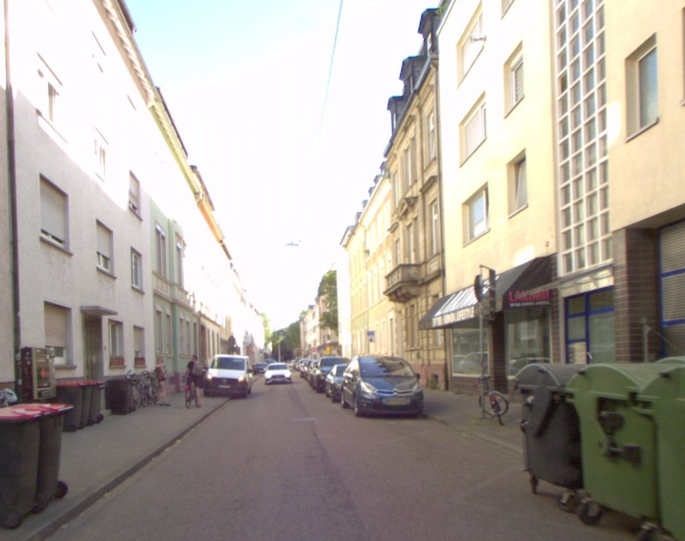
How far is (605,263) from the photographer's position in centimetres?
1175

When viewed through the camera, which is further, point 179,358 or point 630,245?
point 179,358

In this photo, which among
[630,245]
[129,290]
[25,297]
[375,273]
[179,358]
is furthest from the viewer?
[375,273]

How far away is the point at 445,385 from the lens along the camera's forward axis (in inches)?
836

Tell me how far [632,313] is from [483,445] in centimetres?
360

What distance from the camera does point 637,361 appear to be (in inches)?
416

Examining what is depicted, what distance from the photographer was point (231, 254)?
52.9 meters

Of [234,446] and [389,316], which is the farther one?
[389,316]

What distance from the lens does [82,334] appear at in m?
13.0

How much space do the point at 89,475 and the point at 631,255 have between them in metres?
10.1

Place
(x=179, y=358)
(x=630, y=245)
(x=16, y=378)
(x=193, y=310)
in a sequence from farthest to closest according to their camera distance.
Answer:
(x=193, y=310)
(x=179, y=358)
(x=630, y=245)
(x=16, y=378)

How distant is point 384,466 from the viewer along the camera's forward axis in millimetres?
7942

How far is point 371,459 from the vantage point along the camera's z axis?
8.47m

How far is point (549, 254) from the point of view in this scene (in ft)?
45.1

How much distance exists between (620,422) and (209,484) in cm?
507

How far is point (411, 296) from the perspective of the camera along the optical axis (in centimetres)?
2574

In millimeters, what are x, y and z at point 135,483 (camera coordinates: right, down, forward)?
(-3024, 3057, 7174)

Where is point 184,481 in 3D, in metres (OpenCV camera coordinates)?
(-2.31, 3.01, 7.23)

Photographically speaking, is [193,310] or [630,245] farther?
[193,310]

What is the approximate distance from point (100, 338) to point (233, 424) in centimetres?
452

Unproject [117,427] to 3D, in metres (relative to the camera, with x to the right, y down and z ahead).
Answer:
(-5.57, 3.80, 12.30)

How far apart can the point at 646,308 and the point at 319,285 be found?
55864 mm

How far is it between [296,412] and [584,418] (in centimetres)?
1258
